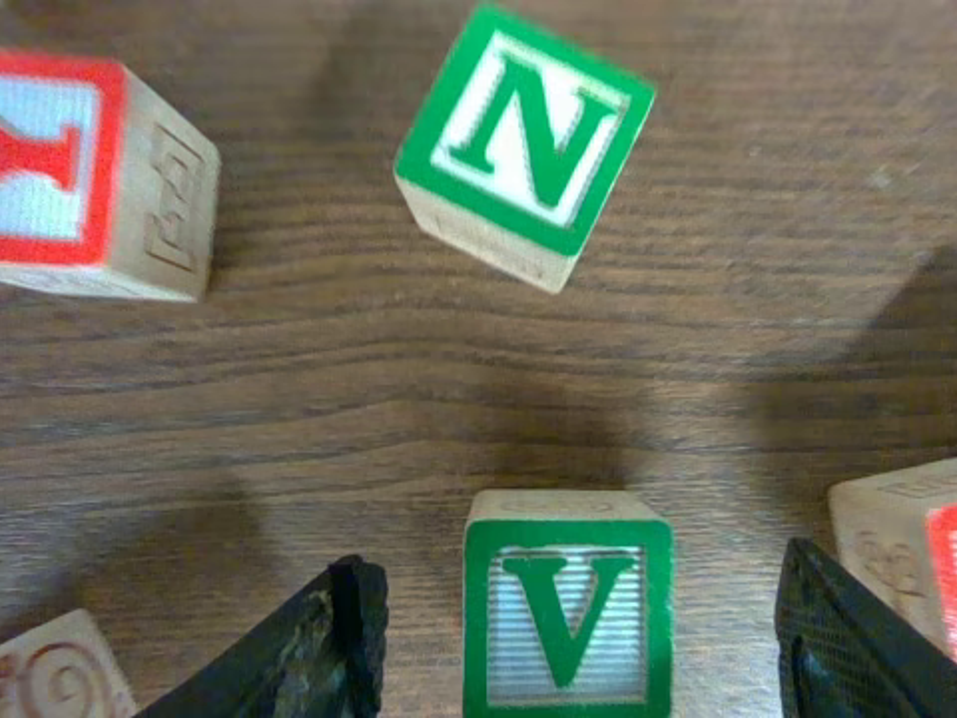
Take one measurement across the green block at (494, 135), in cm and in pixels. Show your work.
Actual size ≈ 3.0 cm
Endpoints: (427, 102), (608, 193)
Apparent size = sqrt((608 - 427)^2 + (193 - 102)^2) = 203 px
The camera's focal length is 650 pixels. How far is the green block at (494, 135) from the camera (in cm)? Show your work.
Distance from the camera = focal length * actual size / apparent size = 650 * 3.0 / 203 = 9.6 cm
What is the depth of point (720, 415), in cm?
12.7
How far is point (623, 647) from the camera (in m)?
0.092
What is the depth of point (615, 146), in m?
0.097
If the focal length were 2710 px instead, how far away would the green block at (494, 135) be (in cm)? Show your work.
Distance from the camera = focal length * actual size / apparent size = 2710 * 3.0 / 203 = 40.0 cm
